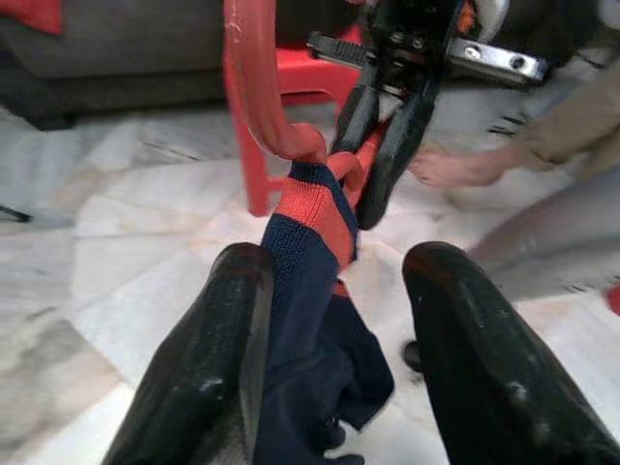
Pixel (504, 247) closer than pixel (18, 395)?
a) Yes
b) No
a
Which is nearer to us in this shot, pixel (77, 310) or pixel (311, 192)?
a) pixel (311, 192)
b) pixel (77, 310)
a
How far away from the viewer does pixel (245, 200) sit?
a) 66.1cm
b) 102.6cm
b
